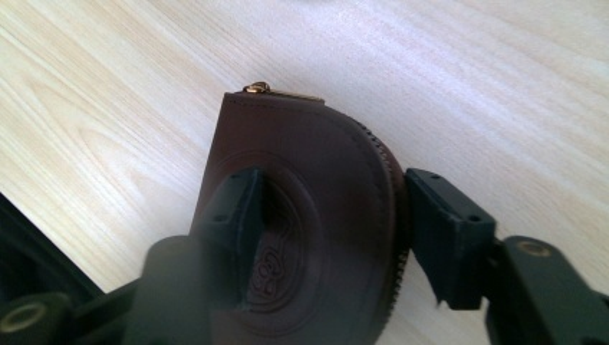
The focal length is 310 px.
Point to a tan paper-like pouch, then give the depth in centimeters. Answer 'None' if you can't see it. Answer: None
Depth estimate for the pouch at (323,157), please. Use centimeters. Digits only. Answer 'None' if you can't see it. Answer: 8.8
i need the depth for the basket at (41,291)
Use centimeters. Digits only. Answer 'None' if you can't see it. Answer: None
